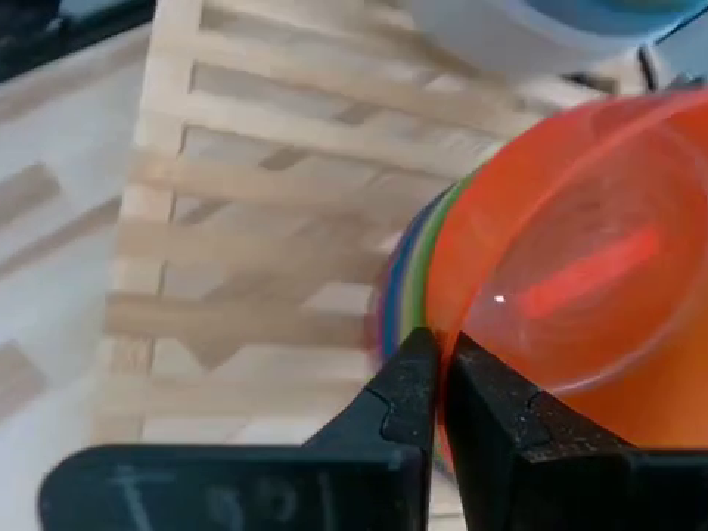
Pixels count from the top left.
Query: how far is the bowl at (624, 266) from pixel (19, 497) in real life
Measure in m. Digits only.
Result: 0.352
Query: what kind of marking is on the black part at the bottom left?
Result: it has some faint, blurry light-coloured lettering on it.
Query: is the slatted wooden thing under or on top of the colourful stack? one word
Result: under
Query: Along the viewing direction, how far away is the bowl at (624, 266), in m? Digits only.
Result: 0.146
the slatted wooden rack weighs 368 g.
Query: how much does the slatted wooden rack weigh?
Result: 368 g
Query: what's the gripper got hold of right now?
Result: it's pinching the rim of an orange plastic bowl.
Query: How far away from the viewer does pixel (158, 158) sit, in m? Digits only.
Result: 0.186
